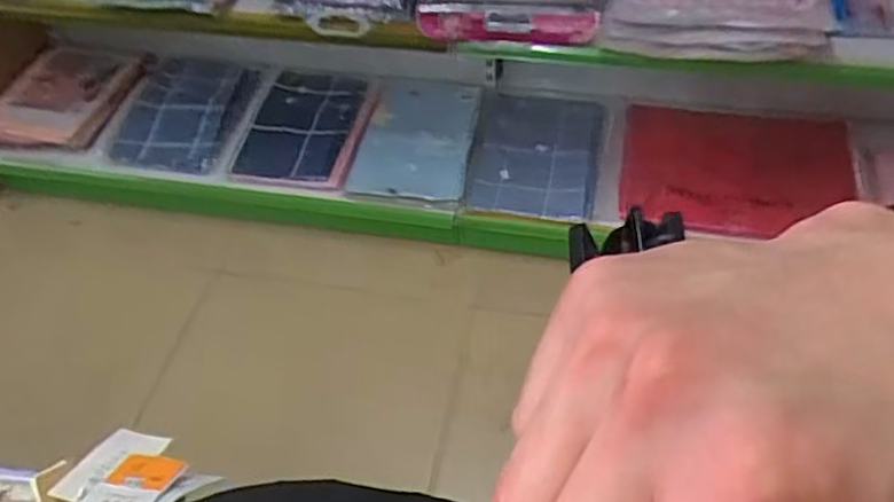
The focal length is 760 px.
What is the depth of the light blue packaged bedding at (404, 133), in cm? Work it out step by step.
Edge pixels: (421, 80), (403, 197)
Physical span ≈ 27.2 cm
Apparent span = √((421 − 403)² + (197 − 80)²) = 118 px
Depth = focal length × physical span ÷ apparent span = 760 × 27.2 ÷ 118 = 175.2 cm
